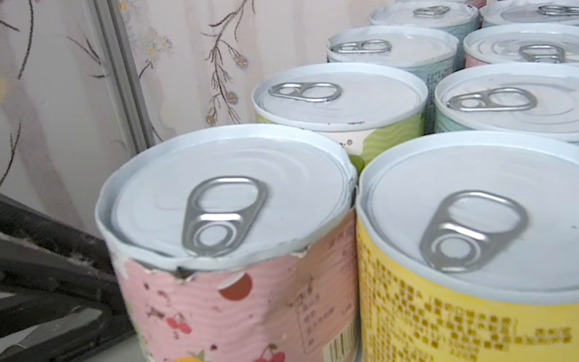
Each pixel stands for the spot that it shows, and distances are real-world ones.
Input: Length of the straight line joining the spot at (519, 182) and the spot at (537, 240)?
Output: ~2.8 cm
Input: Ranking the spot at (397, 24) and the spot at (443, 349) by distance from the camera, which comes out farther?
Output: My answer is the spot at (397, 24).
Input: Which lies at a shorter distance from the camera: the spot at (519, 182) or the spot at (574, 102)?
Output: The spot at (519, 182) is closer to the camera.
